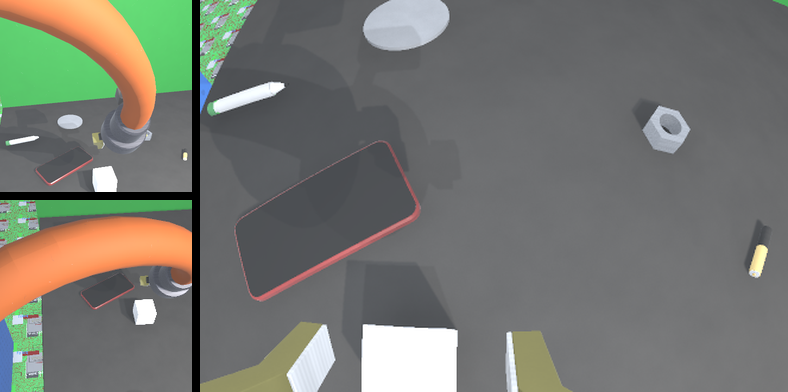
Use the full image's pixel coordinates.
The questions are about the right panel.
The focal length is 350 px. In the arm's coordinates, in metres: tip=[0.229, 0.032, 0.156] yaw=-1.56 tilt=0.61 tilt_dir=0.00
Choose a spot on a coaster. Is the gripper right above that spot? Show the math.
Coaster: at (406, 23)
Where the gripper would land if lowered vertically: (443, 345)
Error right in the picture ≈ -0.056 m
Error up in the picture ≈ 0.282 m
Picture right, in the arm's axes = (cos(yaw), sin(yaw)) = (cos(-1.56), sin(-1.56)) = (0.011, -1.000)
Picture up, in the arm's axes = (-sin(yaw), cos(yaw)) = (1.000, 0.011)
Move = error right × picture right + error up × picture up = -0.056 × (0.011, -1.000) + 0.282 × (1.000, 0.011) = (0.281, 0.059) m
New position = tip + move = (0.229, 0.032) + (0.281, 0.059) = (0.510, 0.091) m
Length of the move = √(0.281² + 0.059²) = 0.287 m
Lined up (within 0.02 m)? 0.287 ≥ 0.02, so no
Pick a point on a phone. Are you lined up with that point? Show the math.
Phone: at (324, 220)
Where the gripper would land if lowered vertically: (443, 345)
Error right in the picture ≈ -0.091 m
Error up in the picture ≈ 0.078 m
Picture right, in the arm's axes = (cos(yaw), sin(yaw)) = (cos(-1.56), sin(-1.56)) = (0.011, -1.000)
Picture up, in the arm's axes = (-sin(yaw), cos(yaw)) = (1.000, 0.011)
Move = error right × picture right + error up × picture up = -0.091 × (0.011, -1.000) + 0.078 × (1.000, 0.011) = (0.077, 0.092) m
New position = tip + move = (0.229, 0.032) + (0.077, 0.092) = (0.306, 0.124) m
Length of the move = √(0.077² + 0.092²) = 0.120 m
Lined up (within 0.02 m)? 0.120 ≥ 0.02, so no
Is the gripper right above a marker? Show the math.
Marker: at (245, 97)
Where the gripper would land if lowered vertically: (443, 345)
Error right in the picture ≈ -0.206 m
Error up in the picture ≈ 0.198 m
Picture right, in the arm's axes = (cos(yaw), sin(yaw)) = (cos(-1.56), sin(-1.56)) = (0.011, -1.000)
Picture up, in the arm's axes = (-sin(yaw), cos(yaw)) = (1.000, 0.011)
Move = error right × picture right + error up × picture up = -0.206 × (0.011, -1.000) + 0.198 × (1.000, 0.011) = (0.196, 0.208) m
New position = tip + move = (0.229, 0.032) + (0.196, 0.208) = (0.425, 0.240) m
Length of the move = √(0.196² + 0.208²) = 0.286 m
Lined up (within 0.02 m)? 0.286 ≥ 0.02, so no
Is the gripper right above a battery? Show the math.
Battery: at (761, 251)
Where the gripper would land if lowered vertically: (443, 345)
Error right in the picture ≈ 0.238 m
Error up in the picture ≈ 0.048 m
Picture right, in the arm's axes = (cos(yaw), sin(yaw)) = (cos(-1.56), sin(-1.56)) = (0.011, -1.000)
Picture up, in the arm's axes = (-sin(yaw), cos(yaw)) = (1.000, 0.011)
Move = error right × picture right + error up × picture up = 0.238 × (0.011, -1.000) + 0.048 × (1.000, 0.011) = (0.051, -0.237) m
New position = tip + move = (0.229, 0.032) + (0.051, -0.237) = (0.280, -0.205) m
Length of the move = √(0.051² + (-0.237)²) = 0.242 m
Lined up (within 0.02 m)? 0.242 ≥ 0.02, so no
